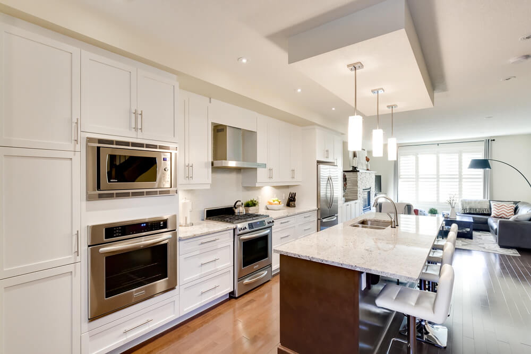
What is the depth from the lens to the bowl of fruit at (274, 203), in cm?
450.0
